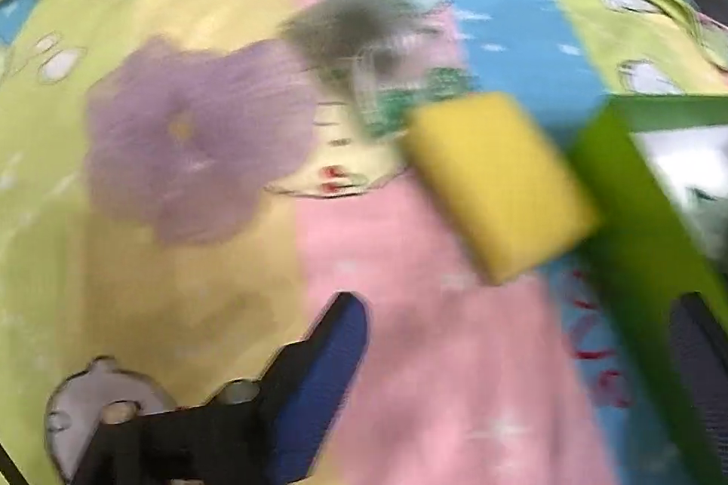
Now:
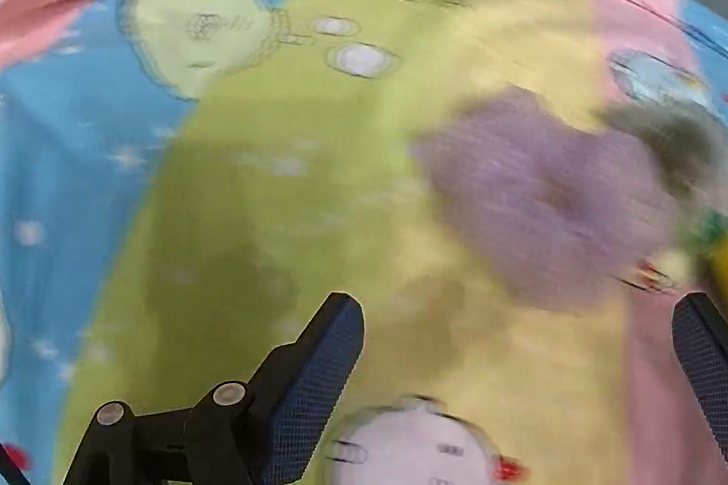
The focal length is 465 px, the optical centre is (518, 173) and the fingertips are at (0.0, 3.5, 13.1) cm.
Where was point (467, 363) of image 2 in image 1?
[134, 316]
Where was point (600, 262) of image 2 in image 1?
[249, 180]
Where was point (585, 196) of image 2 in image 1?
[206, 117]
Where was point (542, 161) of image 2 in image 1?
[163, 97]
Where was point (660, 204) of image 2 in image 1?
[304, 99]
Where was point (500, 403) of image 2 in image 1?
[166, 348]
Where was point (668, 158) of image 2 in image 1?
[329, 49]
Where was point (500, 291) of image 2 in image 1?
[155, 237]
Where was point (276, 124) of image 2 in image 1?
out of view
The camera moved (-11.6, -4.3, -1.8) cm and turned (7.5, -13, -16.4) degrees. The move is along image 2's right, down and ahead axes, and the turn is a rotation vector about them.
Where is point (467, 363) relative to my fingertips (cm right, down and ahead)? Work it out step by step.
In image 1: (134, 316)
Lens distortion: too large to triangulate
Depth: about 17.9 cm
Right of the camera: about -2.1 cm
Down from the camera: about 7.8 cm
From the fingertips = (right, down, depth) - fingertips = (-2.1, 7.8, 17.9) - (0.0, 3.5, 13.1) = (-2.1, 4.3, 4.8) cm
Is that point where the fingertips would close? no
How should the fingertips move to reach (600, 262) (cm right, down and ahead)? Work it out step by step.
In image 1: (249, 180)
Lens distortion: too large to triangulate
Depth: about 20.5 cm
Right of the camera = (x - centre x) * depth / focal length = (600 - 518) * 20.5 / 465 = 3.6 cm
Down from the camera = (y - centre y) * depth / focal length = (262 - 173) * 20.5 / 465 = 3.9 cm
From the fingertips = (right, down, depth) - fingertips = (3.6, 3.9, 20.5) - (0.0, 3.5, 13.1) = (3.6, 0.4, 7.4) cm
Is that point where the fingertips would close? no
